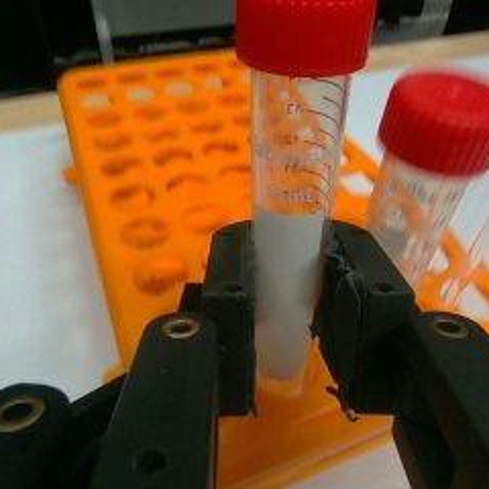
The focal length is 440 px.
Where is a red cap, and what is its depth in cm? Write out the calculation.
Position in the image: (302, 37)
Endpoints: (237, 37), (369, 37)
Size in the image = 369 − 237 = 132 px
Real size ≈ 1.8 cm
Distance from the camera = focal length × real size ÷ size in the image = 440 × 1.8 ÷ 132 = 6.0 cm
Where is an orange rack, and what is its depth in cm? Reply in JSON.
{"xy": [155, 113], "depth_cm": 23.2}
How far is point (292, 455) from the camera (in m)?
0.108
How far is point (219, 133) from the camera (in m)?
0.214
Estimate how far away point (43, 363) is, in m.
0.175
